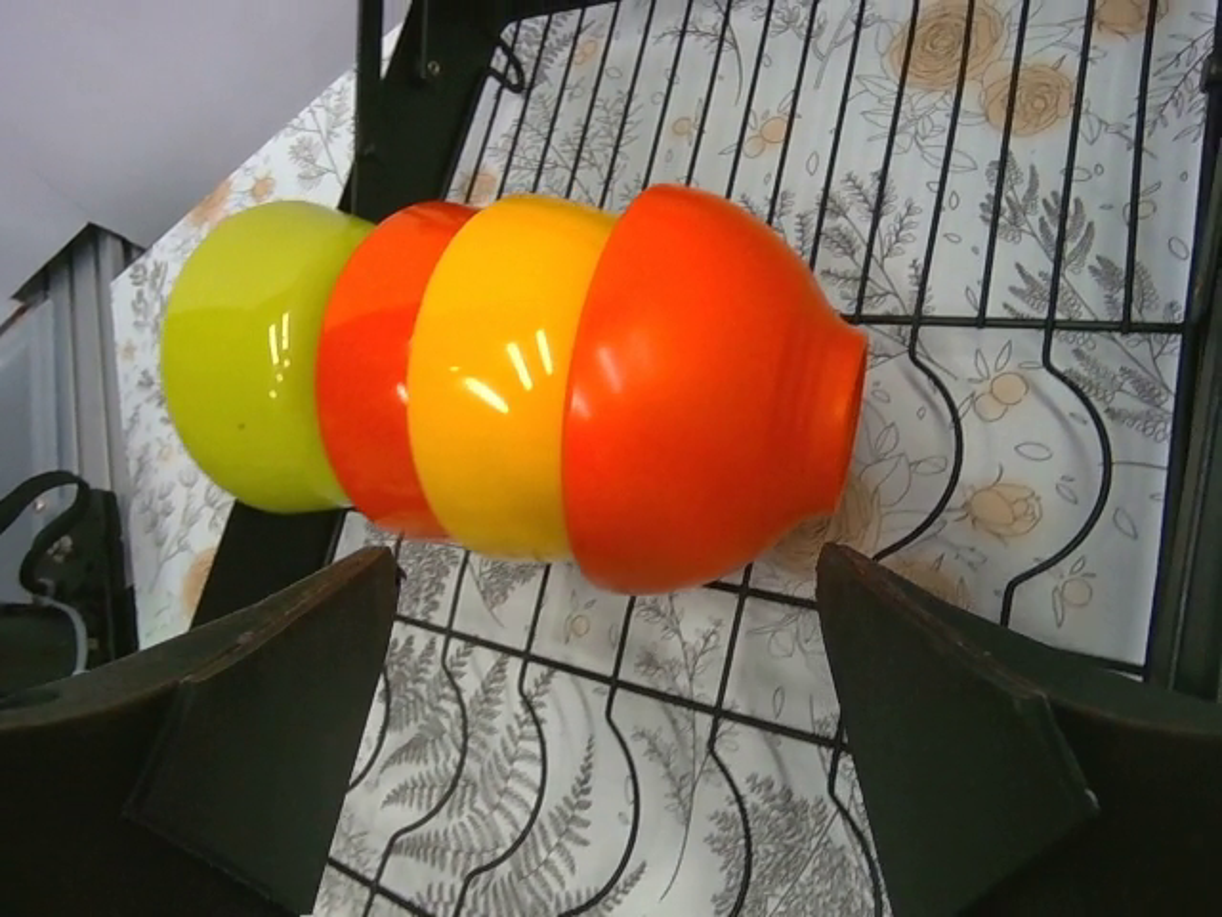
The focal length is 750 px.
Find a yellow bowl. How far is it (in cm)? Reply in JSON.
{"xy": [493, 335], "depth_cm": 18.1}
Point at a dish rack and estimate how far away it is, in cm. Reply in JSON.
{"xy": [863, 161], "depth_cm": 27.3}
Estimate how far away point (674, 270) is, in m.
0.166
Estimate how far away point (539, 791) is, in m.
0.266
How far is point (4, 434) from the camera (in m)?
0.522
